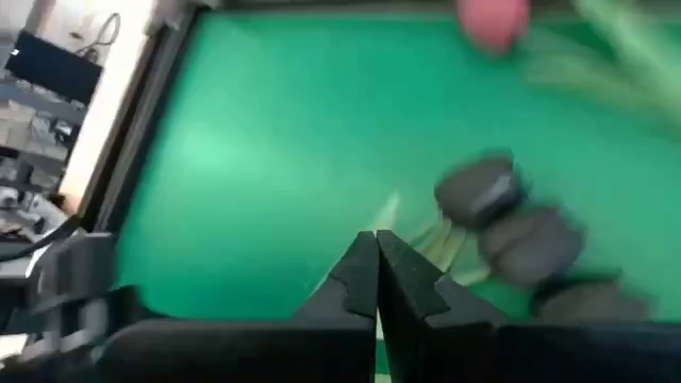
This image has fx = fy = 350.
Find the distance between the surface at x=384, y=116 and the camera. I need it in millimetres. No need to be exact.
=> 240 millimetres
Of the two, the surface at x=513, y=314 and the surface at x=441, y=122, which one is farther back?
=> The surface at x=441, y=122
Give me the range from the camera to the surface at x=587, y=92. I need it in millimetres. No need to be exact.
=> 178 millimetres
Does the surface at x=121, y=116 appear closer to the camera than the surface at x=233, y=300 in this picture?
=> No
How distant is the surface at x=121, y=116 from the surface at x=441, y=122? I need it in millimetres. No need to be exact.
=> 374 millimetres
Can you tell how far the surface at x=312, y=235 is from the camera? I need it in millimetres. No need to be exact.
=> 251 millimetres
